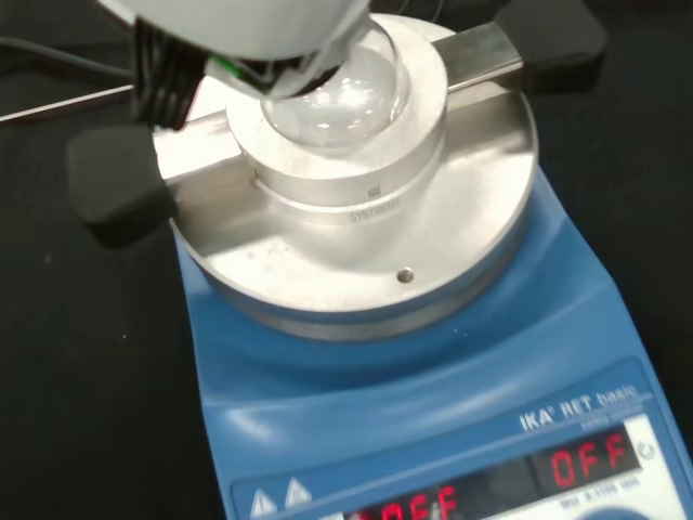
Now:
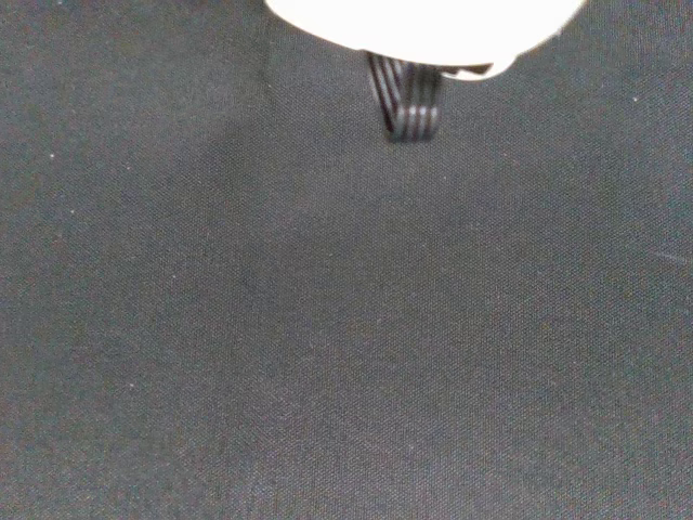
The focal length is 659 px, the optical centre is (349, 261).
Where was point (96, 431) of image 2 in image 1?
out of view
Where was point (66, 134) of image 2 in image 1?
out of view
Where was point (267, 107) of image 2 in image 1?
out of view
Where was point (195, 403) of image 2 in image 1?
out of view
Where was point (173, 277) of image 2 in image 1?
out of view
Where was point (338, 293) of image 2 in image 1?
out of view
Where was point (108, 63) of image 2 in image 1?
out of view
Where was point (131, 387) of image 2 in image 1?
out of view
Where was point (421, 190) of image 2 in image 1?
out of view
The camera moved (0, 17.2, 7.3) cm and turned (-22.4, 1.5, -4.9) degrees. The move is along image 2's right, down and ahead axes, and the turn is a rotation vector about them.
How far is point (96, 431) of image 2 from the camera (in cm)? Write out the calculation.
In image 1: out of view, so can't triangulate
Depth by eye ≈ 19.0 cm
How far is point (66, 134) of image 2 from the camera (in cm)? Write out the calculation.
In image 1: out of view, so can't triangulate
Depth by eye ≈ 20.3 cm
